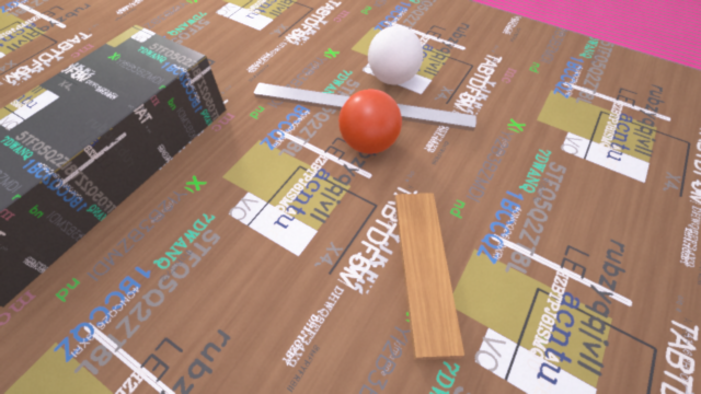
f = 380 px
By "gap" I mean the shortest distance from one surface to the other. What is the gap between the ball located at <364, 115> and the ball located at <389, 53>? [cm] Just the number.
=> 4.3
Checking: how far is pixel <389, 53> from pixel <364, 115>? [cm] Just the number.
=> 9.4
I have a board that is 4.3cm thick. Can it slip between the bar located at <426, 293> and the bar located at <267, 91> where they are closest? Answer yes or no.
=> yes
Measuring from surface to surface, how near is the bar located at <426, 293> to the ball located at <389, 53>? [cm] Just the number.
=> 13.3
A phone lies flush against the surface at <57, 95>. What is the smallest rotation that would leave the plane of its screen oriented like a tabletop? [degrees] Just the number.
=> 0
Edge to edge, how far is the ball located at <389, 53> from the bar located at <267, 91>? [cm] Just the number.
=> 2.2
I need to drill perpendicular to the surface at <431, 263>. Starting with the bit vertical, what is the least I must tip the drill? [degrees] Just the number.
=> 0
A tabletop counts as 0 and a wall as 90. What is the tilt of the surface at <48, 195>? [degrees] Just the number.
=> 90
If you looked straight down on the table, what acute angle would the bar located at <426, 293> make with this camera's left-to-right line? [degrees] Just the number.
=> 88
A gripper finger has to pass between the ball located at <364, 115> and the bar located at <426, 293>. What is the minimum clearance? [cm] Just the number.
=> 4.3
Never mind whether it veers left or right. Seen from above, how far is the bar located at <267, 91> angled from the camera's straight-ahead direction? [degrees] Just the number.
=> 77
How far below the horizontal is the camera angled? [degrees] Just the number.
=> 57
